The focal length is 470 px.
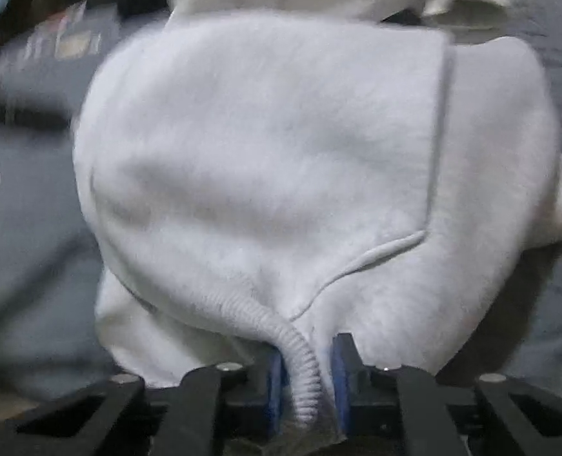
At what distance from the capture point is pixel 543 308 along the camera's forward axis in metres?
0.22

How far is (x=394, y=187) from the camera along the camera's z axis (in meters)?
0.19

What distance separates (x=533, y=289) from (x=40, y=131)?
0.26m

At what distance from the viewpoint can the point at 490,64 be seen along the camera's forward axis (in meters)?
0.24

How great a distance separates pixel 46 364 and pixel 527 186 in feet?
0.94

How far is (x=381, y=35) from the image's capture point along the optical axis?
0.744 feet

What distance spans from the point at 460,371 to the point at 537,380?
3.8 cm

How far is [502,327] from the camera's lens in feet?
0.71

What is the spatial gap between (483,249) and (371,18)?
0.29 metres

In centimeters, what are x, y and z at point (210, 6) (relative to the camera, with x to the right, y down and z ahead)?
(-7.4, -22.2, 44.3)

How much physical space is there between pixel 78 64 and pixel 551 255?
2.097ft

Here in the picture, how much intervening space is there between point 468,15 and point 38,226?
374mm

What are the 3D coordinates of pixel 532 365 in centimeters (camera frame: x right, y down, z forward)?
(11.7, 6.4, 19.5)

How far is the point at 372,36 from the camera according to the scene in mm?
227

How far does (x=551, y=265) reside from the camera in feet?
0.78

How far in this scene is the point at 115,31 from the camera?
71.9 centimetres

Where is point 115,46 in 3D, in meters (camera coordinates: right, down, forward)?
(-0.247, -0.267, 0.646)

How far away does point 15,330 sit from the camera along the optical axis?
10.89 inches
